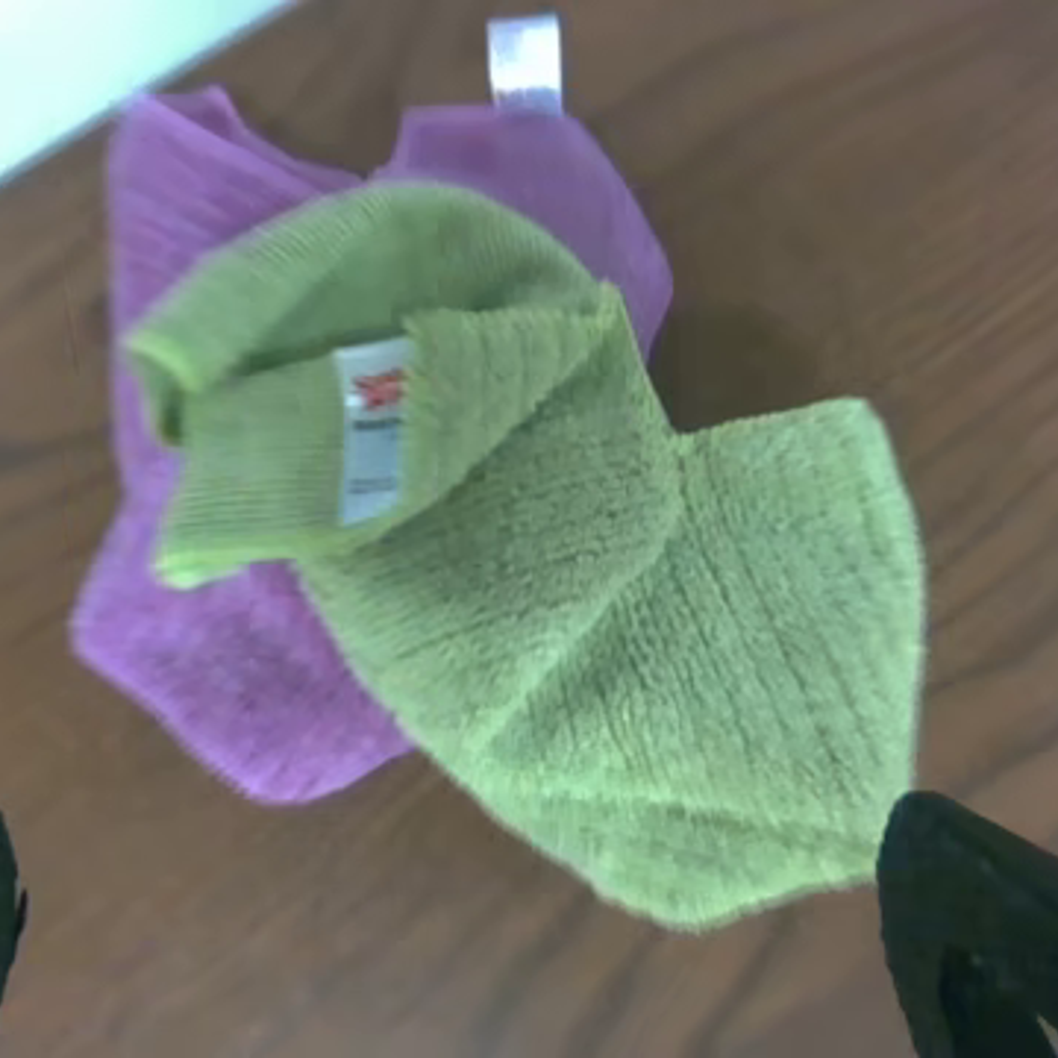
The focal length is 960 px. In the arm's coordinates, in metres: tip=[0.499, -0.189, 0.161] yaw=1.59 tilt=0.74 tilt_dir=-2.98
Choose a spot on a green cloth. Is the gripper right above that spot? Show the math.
Green cloth: pixel (618, 606)
Where the gripper would land: (511, 843)
Offset right in the picture ≈ 0.027 m
Offset up in the picture ≈ 0.048 m
Picture right, in the arm's axes = (cos(yaw), sin(yaw)) = (cos(1.59), sin(1.59)) = (-0.019, 1.000)
Picture up, in the arm's axes = (-sin(yaw), cos(yaw)) = (-1.000, -0.019)
Move = offset right × picture right + offset up × picture up = 0.027 × (-0.019, 1.000) + 0.048 × (-1.000, -0.019) = (-0.049, 0.026) m
Target = tip + move = (0.499, -0.189) + (-0.049, 0.026) = (0.450, -0.163) m
Distance to move = √((-0.049)² + 0.026²) = 0.055 m
Lined up (within 0.02 m)? 0.055 ≥ 0.02, so no
